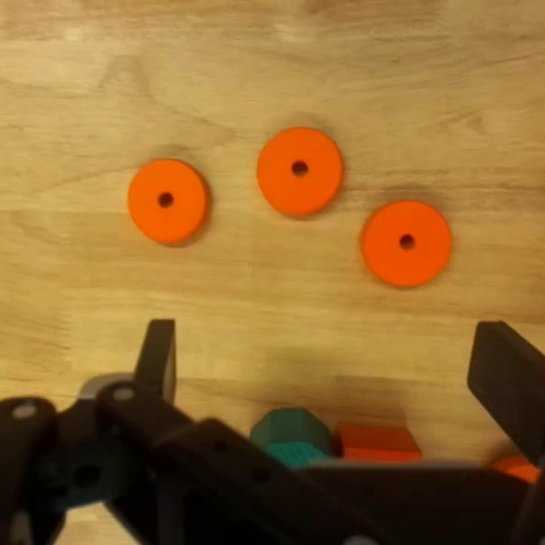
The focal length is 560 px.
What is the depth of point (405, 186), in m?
0.242
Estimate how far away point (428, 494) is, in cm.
8.9
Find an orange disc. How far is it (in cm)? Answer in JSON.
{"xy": [298, 161], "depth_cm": 23.8}
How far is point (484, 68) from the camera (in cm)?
23.4
